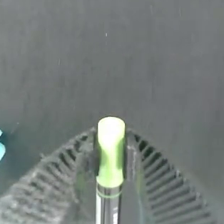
Tip to tip, the lime-green cap located at (110, 137) measures about 2.9 cm.
In camera coordinates, the lime-green cap located at (110, 137) has a depth of 12.4 cm.
